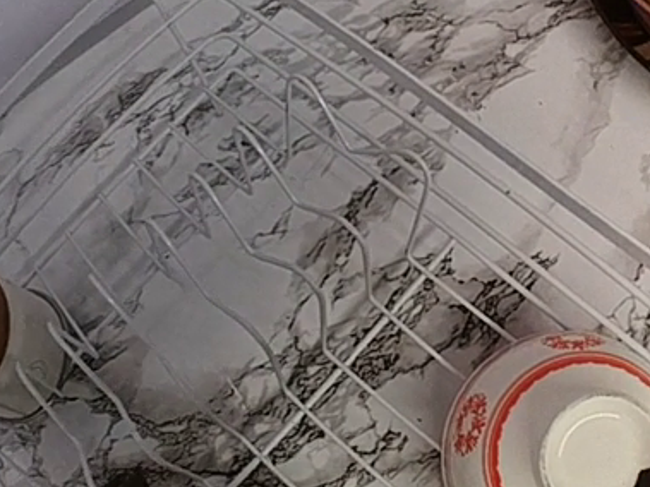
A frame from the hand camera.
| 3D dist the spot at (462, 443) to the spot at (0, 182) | 34.7 centimeters |
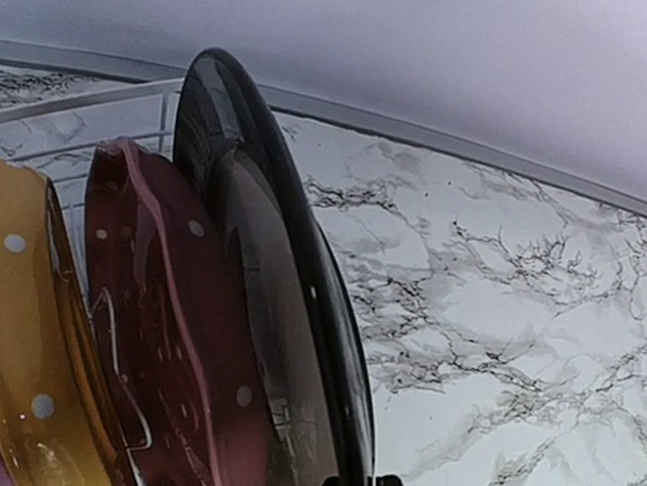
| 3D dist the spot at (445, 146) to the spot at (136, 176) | 36.3 centimeters |
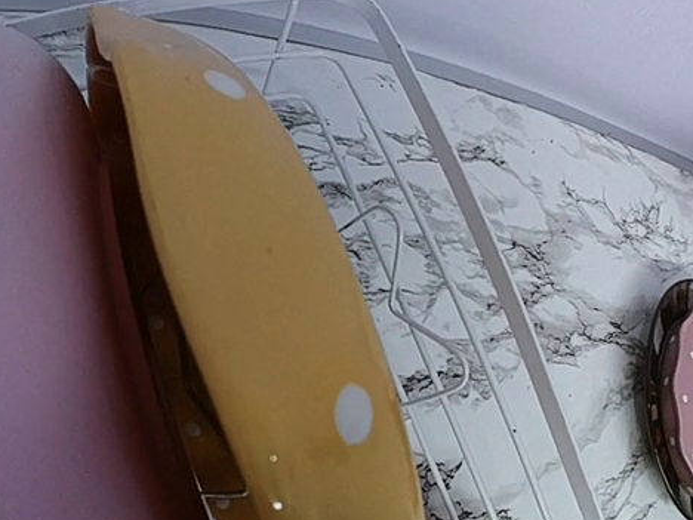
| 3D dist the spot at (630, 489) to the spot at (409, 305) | 23.1 centimeters |
